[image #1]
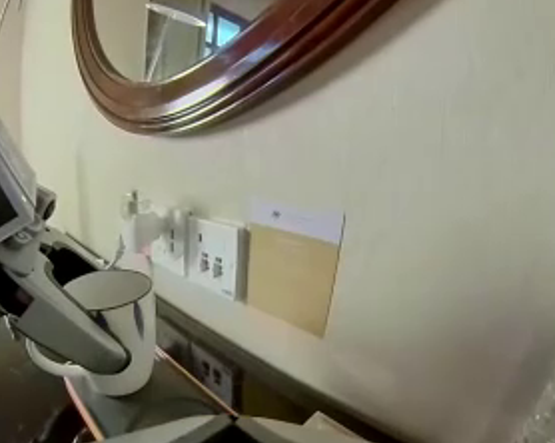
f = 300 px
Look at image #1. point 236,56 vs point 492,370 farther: Point 236,56
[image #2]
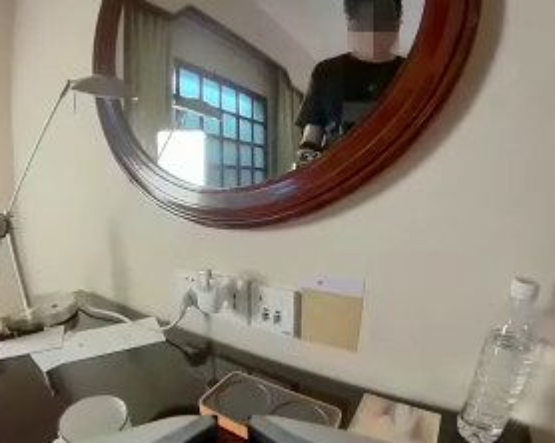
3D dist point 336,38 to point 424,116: 16.7 cm
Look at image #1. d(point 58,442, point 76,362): 8.9 cm
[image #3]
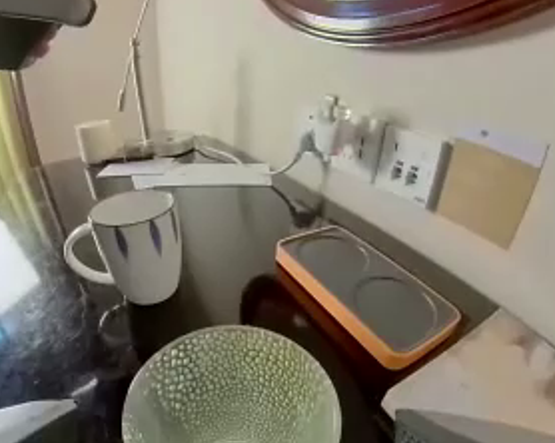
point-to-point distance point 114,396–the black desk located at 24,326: 13.2 cm
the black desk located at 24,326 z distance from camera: 21.4 cm
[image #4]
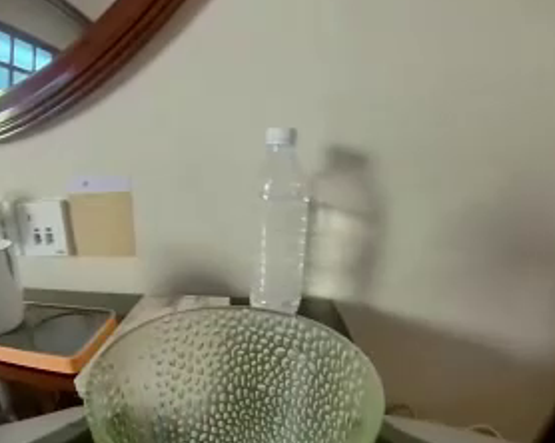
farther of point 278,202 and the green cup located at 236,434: Point 278,202
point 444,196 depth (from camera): 41.0 cm
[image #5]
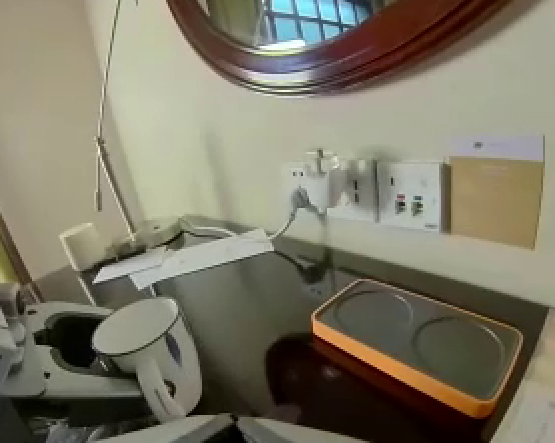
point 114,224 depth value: 124.3 cm
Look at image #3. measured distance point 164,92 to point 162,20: 29.9 cm
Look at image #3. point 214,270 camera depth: 31.8 cm
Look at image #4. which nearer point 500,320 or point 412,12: Point 412,12
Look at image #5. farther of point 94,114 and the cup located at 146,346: Point 94,114
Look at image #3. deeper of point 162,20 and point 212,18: Point 162,20
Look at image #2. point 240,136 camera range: 49.7 cm
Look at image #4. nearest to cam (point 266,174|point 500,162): Point 266,174
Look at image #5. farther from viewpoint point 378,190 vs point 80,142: Point 80,142
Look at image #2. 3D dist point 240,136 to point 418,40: 29.5 cm
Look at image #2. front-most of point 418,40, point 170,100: Point 418,40
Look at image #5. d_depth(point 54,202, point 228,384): 80.7 cm
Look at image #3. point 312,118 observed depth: 51.9 cm
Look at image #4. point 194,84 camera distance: 36.1 cm
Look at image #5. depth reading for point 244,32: 48.5 cm
